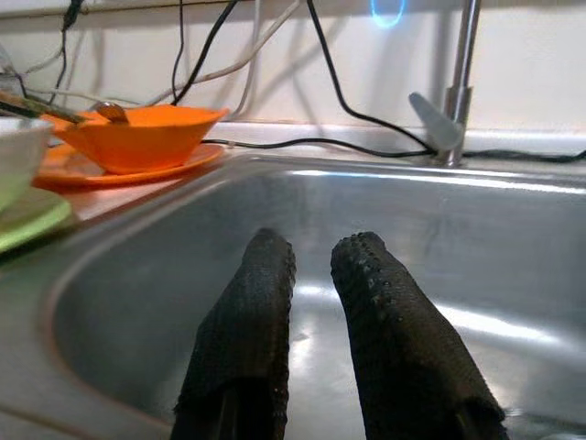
Q1. Which has the larger distance to the camera, the surface at [287, 222] or the surface at [148, 207]?
A1. The surface at [287, 222].

Q2. 4.4 cm — is the surface at [352, 259] closer than that to the camera? True or false?
A2. false

Q3. Estimate how far the surface at [287, 222] lies from the surface at [81, 199] in the physical scene. Give it in cm. Roughly is fine.
A3. 22 cm

Q4. Is the surface at [8, 195] less than 30 cm from the camera? True or false?
A4. true

Q5. Which is nearest the camera out of the surface at [222, 307] and the surface at [81, 199]?
A5. The surface at [222, 307] is closer.

Q6. How far apart are the surface at [352, 259] and the surface at [222, 307] in real space, point to point, in cm? Roughly is fine.
A6. About 4 cm.

Q7. how far is it the surface at [148, 207] to the surface at [8, 195]
Give it in cm. Roughly is fine.
A7. Around 10 cm.

Q8. If I'm looking through this camera, how far away is the surface at [482, 222], in cm? Roughly is fine.
A8. 39 cm, roughly.

